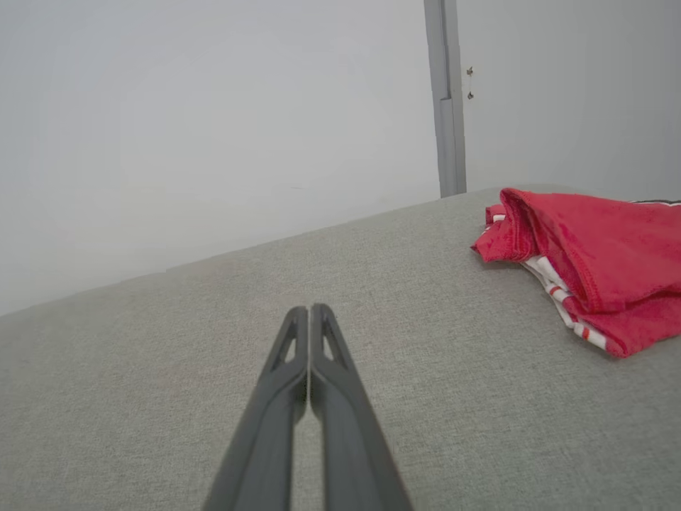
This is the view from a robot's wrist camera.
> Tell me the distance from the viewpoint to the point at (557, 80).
From the lens, the point at (557, 80) is about 0.663 m away.
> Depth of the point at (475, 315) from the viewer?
The camera is separated from the point at (475, 315) by 0.279 m.
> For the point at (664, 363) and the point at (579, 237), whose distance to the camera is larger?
Between the point at (664, 363) and the point at (579, 237), the greater distance from the camera belongs to the point at (579, 237).
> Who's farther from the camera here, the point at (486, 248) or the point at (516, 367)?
Looking at the point at (486, 248) and the point at (516, 367), the one further back is the point at (486, 248).
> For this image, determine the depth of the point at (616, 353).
From the viewpoint of this photo, the point at (616, 353) is 0.224 m away.
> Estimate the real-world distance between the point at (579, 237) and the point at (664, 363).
The actual distance between the point at (579, 237) and the point at (664, 363) is close to 0.094 m.
